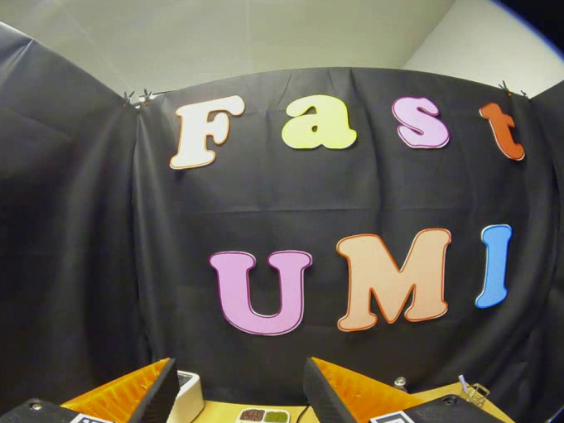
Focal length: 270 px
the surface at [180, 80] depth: 110.9 cm
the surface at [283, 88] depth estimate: 85.6 cm
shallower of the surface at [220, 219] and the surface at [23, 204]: the surface at [23, 204]
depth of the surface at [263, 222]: 75.7 cm
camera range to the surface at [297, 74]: 86.2 cm
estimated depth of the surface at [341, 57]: 154.0 cm
